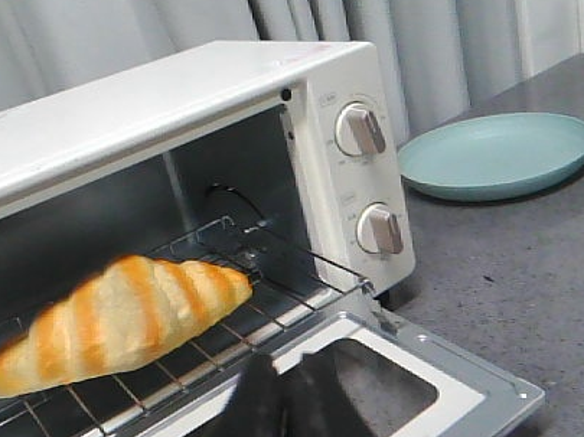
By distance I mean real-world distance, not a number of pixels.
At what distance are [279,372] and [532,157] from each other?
0.681 meters

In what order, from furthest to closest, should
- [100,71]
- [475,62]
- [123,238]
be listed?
1. [475,62]
2. [100,71]
3. [123,238]

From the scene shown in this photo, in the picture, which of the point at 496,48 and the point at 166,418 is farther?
the point at 496,48

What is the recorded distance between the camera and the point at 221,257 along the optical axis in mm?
575

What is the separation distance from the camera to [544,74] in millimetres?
992

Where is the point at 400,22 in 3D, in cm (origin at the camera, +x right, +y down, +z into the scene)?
(13.5, -24.5, 88.4)

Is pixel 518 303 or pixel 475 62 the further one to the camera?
pixel 475 62

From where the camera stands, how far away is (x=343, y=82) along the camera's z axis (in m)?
0.442

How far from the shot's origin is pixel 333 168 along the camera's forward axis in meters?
0.459

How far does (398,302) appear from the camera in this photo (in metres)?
0.554

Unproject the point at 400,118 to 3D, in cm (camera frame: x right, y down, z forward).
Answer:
(13.5, -12.4, 88.5)

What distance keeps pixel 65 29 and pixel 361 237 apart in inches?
13.07

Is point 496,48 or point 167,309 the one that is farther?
point 496,48

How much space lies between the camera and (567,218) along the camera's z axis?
0.611 metres

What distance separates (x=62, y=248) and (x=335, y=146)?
23.5 centimetres

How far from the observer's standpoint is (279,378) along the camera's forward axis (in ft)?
0.337

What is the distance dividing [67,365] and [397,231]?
0.233 meters

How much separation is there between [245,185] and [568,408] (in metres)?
0.262

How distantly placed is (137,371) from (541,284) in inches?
11.84

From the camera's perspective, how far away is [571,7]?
1033 mm

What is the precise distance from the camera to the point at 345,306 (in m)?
0.474

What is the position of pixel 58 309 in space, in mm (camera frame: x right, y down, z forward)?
(-130, 51, 398)

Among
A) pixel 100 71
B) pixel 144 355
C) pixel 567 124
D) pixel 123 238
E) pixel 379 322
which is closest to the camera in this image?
pixel 144 355
